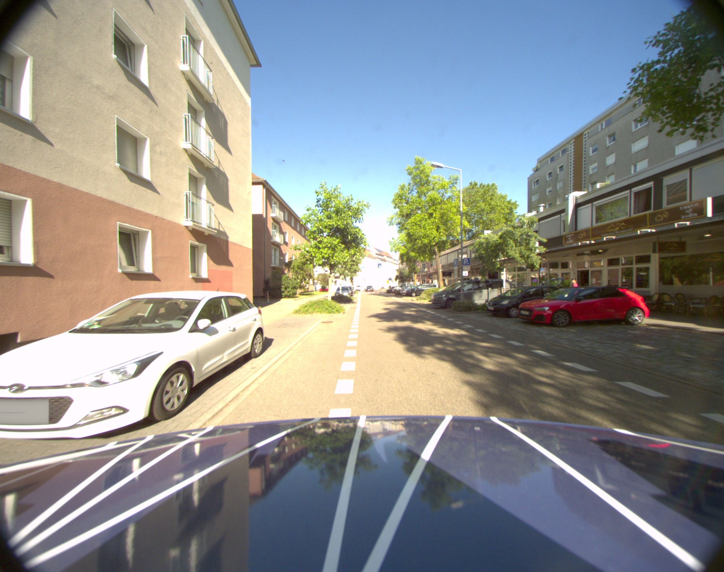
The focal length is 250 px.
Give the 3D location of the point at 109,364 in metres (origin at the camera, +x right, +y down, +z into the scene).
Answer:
(-2.75, 0.82, 2.76)

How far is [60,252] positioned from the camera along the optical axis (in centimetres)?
554

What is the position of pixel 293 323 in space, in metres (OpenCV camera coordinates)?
(-3.16, 1.56, 11.46)

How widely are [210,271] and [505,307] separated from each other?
43.5 feet

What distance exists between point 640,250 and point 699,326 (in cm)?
624

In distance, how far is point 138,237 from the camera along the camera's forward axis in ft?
25.4

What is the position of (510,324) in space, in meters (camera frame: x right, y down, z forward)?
(6.13, 1.50, 10.58)

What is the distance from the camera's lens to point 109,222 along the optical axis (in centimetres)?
661

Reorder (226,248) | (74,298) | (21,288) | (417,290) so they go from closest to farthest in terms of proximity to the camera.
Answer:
(21,288) → (74,298) → (226,248) → (417,290)

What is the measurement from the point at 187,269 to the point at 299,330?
4752 mm

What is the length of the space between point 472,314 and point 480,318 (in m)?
1.19

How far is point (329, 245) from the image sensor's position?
1459 centimetres

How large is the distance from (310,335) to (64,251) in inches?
251

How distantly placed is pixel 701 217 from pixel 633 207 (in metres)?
5.08

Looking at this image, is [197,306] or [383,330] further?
[383,330]

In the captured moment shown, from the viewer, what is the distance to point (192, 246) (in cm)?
1008

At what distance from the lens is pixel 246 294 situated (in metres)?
14.4

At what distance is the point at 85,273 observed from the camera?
6.03 metres

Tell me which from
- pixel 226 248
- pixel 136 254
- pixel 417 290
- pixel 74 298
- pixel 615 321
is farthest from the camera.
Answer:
pixel 417 290

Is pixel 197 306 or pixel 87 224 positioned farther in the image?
pixel 87 224

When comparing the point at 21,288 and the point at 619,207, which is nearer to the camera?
the point at 21,288

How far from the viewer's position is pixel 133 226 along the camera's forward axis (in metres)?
7.30

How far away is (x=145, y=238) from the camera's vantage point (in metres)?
7.75
